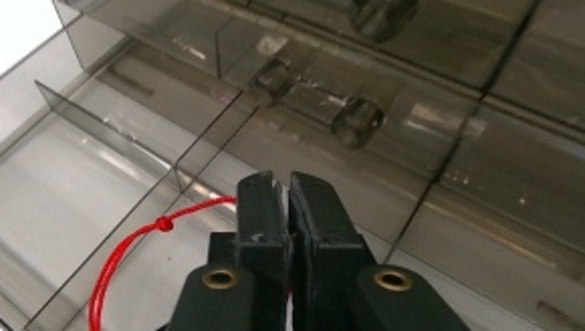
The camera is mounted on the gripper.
Operator: Compared with the surface at (31, 112), is the surface at (565, 297) farther from the camera? Answer yes or no.
Robot: No.
Operator: Work out how far the surface at (81, 27) is from the camera's viewpoint. I need it in metres. Number only.
Robot: 0.166
Operator: From this vantage point, how far off is the surface at (253, 158) in metres? Number only.
Robot: 0.168
Operator: What's the 3D distance the surface at (565, 297) to the surface at (31, 112) in metres? Number only.
Robot: 0.207
Operator: So how far away from us is the surface at (160, 317) in this picture in metres? Number only.
Robot: 0.132
Operator: Give the depth of the surface at (156, 170) relative to the camera. I need it in metres. Number only.
Robot: 0.163
Operator: From where this photo was taken, how far away is the surface at (237, 107) in metres? Number only.
Robot: 0.179
Operator: How far is the surface at (156, 170) located from the surface at (237, 107) in metres? Number only.
Robot: 0.042
